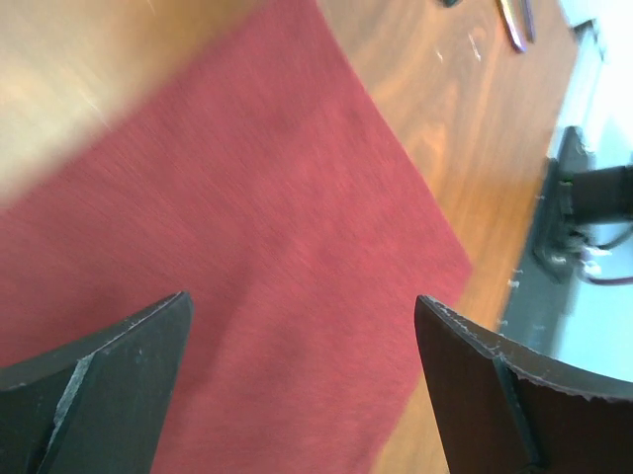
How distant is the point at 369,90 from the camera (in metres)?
0.280

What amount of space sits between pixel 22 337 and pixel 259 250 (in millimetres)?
112

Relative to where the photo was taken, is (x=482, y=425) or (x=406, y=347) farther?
(x=406, y=347)

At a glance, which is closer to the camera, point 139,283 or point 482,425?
point 482,425

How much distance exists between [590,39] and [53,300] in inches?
27.93

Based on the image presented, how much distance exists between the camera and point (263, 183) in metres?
0.223

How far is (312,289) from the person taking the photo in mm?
237

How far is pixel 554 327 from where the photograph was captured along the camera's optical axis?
43.0cm

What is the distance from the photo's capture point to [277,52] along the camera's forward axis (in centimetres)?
23.4

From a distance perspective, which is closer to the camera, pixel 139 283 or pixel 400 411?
pixel 139 283

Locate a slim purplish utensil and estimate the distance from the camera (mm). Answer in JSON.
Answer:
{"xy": [511, 25], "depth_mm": 409}

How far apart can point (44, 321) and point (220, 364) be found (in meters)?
0.082

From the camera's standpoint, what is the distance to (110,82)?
0.178m

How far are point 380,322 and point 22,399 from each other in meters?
0.232

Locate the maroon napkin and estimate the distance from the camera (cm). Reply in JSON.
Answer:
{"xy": [268, 227], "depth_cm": 22.2}

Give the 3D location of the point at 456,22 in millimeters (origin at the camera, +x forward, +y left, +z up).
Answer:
(353, -124, 202)

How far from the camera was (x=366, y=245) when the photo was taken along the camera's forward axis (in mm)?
270

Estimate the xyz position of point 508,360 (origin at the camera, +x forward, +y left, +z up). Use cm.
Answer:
(8.5, -4.1, -2.7)

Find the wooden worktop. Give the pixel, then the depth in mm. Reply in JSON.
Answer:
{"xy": [455, 118], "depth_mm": 344}

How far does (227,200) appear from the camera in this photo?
0.687 ft
